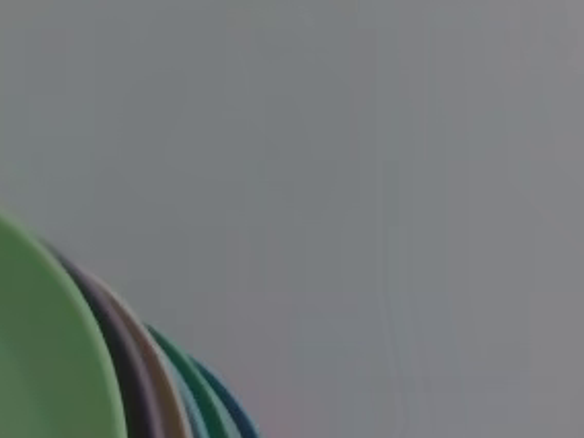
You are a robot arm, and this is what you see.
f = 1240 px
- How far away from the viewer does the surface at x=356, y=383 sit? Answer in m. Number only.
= 0.556
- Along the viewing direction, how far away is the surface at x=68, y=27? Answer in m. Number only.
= 0.622
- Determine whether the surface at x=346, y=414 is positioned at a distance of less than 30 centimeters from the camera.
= no
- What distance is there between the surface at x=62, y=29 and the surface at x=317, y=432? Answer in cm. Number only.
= 23.8
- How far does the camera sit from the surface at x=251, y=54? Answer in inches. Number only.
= 24.0
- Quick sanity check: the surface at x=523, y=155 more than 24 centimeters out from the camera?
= yes
